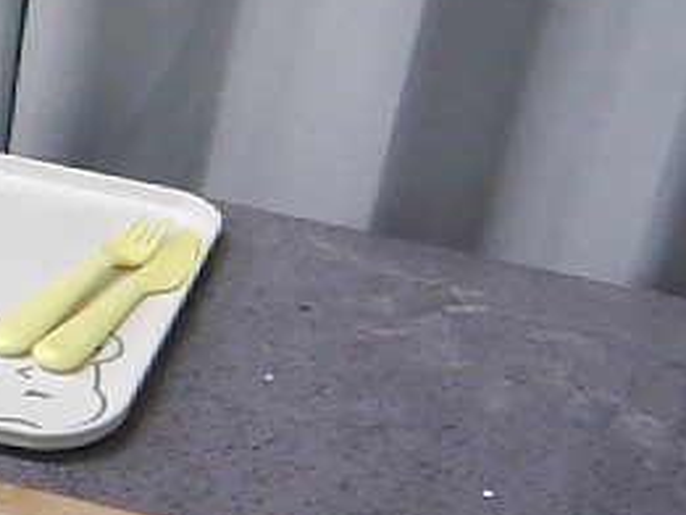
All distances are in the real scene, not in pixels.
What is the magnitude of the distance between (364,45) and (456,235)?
0.130m

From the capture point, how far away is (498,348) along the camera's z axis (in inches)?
25.91

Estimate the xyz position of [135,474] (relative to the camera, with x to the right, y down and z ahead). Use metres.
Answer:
(-0.081, 0.085, 0.502)

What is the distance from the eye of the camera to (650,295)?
2.479 feet

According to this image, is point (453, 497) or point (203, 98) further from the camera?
point (203, 98)

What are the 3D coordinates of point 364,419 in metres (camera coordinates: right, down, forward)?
(0.009, 0.072, 0.572)

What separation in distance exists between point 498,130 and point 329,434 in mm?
280

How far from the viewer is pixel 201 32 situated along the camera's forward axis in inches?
30.73

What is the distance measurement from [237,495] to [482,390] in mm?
159

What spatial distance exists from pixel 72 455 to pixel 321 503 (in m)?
0.100

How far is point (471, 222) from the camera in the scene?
2.594 feet

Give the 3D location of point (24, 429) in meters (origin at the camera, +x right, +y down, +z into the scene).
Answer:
(-0.124, 0.067, 0.499)

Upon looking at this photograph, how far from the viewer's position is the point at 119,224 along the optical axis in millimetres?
698

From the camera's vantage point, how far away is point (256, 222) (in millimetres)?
748

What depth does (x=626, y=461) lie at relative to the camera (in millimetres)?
581

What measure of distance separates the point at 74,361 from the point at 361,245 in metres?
0.232

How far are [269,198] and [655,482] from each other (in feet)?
1.060

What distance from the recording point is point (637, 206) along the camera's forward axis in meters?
0.761

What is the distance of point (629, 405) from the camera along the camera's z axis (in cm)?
62.8
